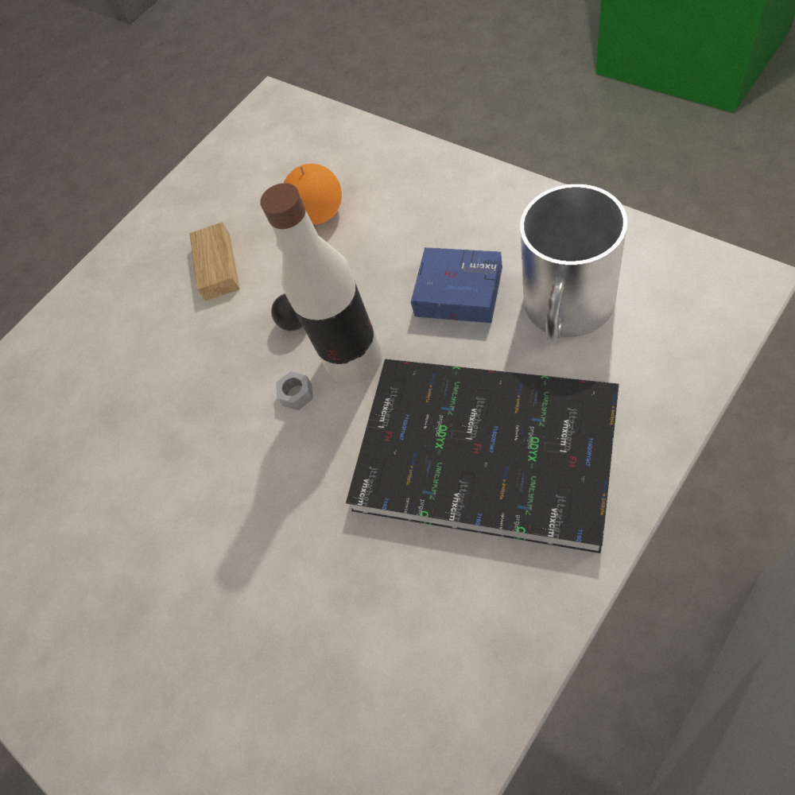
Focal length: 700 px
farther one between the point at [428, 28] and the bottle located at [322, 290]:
The point at [428, 28].
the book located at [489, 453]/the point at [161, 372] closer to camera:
The book located at [489, 453].
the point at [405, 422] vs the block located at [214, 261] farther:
The block located at [214, 261].
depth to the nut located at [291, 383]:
710 mm.
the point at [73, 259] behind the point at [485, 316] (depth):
1388 mm.
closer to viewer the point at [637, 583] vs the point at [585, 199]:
The point at [585, 199].
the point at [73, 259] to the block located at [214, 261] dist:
1527 mm.
